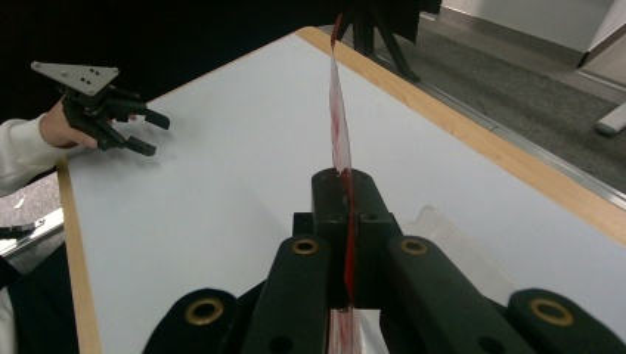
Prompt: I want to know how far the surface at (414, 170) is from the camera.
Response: The depth of the surface at (414, 170) is 16.9 inches.

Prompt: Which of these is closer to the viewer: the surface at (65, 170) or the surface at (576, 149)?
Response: In the comparison between the surface at (65, 170) and the surface at (576, 149), the closer to the camera is the surface at (65, 170).

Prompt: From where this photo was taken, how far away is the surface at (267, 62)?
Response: The camera sees the surface at (267, 62) at a depth of 25.1 inches.

